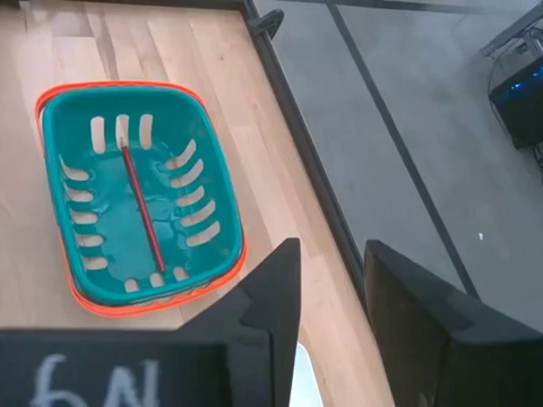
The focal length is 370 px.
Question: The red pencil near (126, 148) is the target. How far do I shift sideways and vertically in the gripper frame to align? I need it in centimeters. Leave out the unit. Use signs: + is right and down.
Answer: [-21.8, 4.2]

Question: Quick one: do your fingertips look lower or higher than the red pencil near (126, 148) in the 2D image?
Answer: lower

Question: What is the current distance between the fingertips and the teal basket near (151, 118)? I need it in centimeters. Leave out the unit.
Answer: 39.4

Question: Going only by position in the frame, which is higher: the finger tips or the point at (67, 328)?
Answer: the finger tips

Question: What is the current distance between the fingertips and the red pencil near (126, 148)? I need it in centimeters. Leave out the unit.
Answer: 41.5

